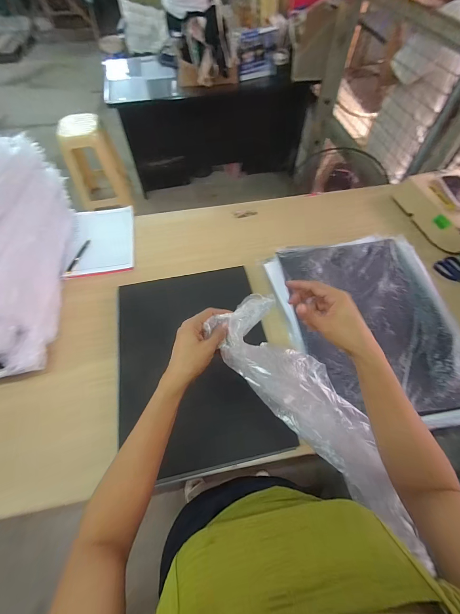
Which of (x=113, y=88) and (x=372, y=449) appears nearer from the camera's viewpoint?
(x=372, y=449)

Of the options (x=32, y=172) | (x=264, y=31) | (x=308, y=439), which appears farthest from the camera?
(x=264, y=31)

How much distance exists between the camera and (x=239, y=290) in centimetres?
86.0

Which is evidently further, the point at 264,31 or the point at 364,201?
the point at 264,31

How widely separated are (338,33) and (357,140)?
682 millimetres

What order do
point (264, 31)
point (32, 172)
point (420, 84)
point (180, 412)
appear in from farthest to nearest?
point (264, 31) → point (420, 84) → point (32, 172) → point (180, 412)

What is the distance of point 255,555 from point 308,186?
2741 mm

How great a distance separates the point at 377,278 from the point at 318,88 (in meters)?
2.211

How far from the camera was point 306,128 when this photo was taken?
2379 millimetres

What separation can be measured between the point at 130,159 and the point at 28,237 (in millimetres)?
2052

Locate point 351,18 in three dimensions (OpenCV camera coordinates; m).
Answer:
(0.711, -1.685, 1.572)

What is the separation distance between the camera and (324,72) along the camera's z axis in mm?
1912

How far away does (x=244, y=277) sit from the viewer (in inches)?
33.63

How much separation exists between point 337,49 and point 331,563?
252.1cm

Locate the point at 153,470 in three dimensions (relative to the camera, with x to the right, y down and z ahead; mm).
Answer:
(-99, 214, 351)

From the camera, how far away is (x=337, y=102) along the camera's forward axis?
1838mm

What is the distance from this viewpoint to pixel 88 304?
0.764m

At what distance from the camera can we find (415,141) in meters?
1.287

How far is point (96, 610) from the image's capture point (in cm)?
24.0

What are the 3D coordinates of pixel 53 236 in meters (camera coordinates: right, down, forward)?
(-0.520, -0.207, 0.793)

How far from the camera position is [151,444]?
342mm

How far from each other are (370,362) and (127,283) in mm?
685

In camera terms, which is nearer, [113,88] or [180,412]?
[180,412]
